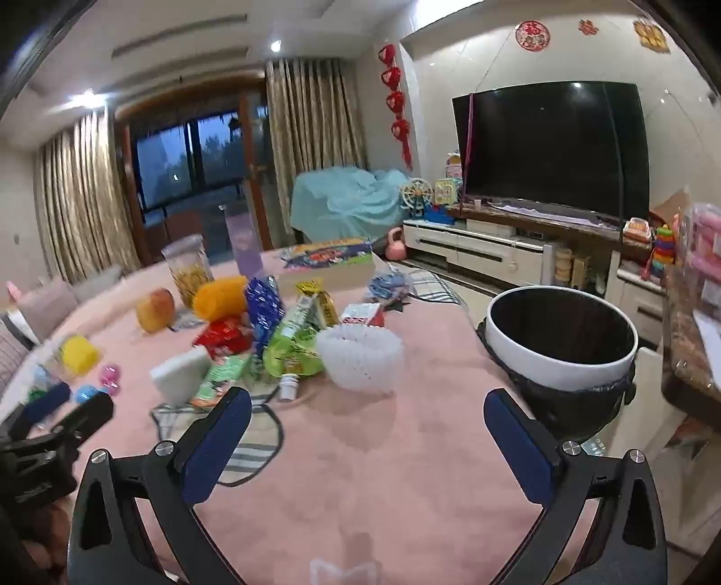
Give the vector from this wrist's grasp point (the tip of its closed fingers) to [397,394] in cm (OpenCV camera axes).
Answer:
(2.8, 4.5, 12.4)

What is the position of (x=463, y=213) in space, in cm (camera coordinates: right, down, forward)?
(59.5, -59.0, 156.6)

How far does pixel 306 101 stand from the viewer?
7.232 feet

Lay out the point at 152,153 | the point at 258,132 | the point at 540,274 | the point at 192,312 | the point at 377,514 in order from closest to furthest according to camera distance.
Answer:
the point at 377,514, the point at 192,312, the point at 540,274, the point at 258,132, the point at 152,153

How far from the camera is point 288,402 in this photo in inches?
10.20

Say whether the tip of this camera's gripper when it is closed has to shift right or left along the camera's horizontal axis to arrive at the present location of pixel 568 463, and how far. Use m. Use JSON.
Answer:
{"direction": "right", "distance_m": 0.056}

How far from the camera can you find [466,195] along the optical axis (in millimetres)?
1633

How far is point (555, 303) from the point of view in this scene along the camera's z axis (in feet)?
1.117

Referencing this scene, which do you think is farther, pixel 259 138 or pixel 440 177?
pixel 259 138

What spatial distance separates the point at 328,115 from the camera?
2.376 metres

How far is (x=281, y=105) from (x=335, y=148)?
2.502 ft

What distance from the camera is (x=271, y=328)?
292 mm

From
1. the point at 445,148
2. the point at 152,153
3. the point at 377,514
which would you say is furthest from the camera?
the point at 152,153

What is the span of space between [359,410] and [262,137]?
9.831ft

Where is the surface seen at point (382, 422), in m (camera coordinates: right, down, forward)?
(0.014, 0.098, 0.226)

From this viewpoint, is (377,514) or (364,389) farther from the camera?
(364,389)

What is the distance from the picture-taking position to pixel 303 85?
2.095m

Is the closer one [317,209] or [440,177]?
[440,177]

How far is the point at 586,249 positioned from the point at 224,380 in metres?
1.569

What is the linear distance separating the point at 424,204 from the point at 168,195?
3495mm

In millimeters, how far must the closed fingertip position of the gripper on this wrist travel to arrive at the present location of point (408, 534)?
111

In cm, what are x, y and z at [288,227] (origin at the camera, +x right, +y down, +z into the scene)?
(-77.9, -81.8, 261.4)

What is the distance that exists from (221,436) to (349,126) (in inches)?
125.63

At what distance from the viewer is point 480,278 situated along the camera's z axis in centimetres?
161.3

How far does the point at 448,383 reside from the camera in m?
0.257

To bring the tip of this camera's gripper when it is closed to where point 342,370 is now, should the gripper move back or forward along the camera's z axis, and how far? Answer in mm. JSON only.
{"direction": "forward", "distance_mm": 107}

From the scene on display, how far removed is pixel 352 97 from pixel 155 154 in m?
2.788
